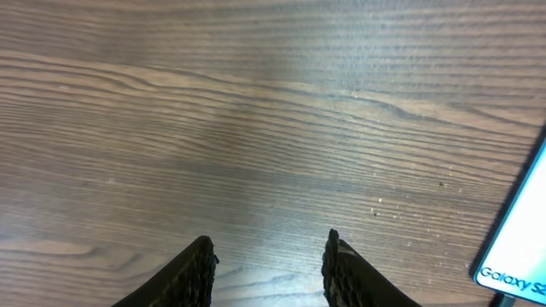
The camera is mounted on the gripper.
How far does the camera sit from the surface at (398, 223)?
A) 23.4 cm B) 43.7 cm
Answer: A) 23.4 cm
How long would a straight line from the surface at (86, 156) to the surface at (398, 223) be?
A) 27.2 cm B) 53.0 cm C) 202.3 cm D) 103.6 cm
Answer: A) 27.2 cm
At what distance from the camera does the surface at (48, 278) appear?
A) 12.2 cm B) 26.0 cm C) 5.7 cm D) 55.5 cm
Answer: B) 26.0 cm
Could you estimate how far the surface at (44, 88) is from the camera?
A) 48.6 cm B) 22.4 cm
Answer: B) 22.4 cm
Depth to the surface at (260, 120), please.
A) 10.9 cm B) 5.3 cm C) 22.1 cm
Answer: C) 22.1 cm
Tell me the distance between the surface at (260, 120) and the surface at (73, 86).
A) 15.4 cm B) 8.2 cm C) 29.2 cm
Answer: A) 15.4 cm
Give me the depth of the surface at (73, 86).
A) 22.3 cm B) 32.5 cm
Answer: A) 22.3 cm
